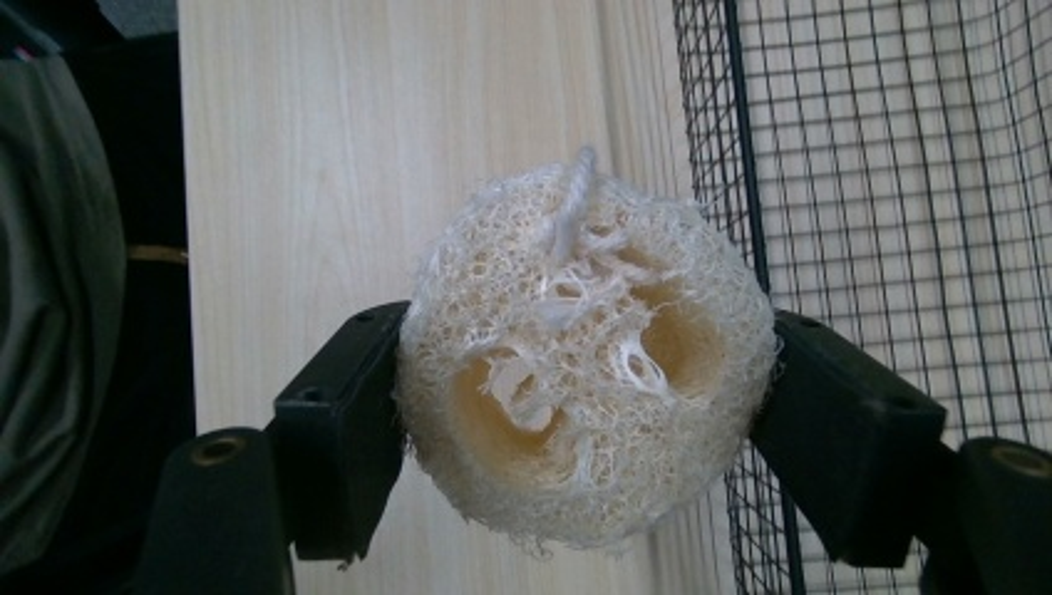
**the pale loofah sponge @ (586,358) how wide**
Approximately 49mm

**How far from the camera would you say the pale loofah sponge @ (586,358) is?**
Approximately 70mm

